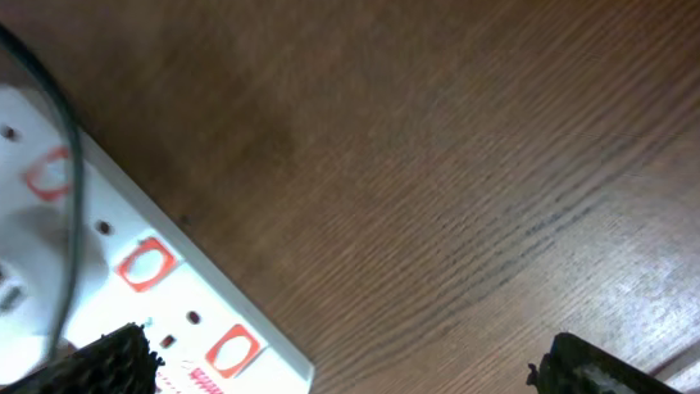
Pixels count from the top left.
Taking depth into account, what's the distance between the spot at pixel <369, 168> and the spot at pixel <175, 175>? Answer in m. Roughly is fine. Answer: 0.09 m
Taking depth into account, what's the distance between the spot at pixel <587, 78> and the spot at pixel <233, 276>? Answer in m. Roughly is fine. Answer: 0.19 m
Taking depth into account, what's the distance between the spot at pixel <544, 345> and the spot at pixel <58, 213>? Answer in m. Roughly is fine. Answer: 0.23 m
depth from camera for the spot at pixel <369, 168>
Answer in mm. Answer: 194 mm
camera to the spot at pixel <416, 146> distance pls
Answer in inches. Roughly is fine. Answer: 8 in
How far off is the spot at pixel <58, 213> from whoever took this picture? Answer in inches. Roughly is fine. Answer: 7 in
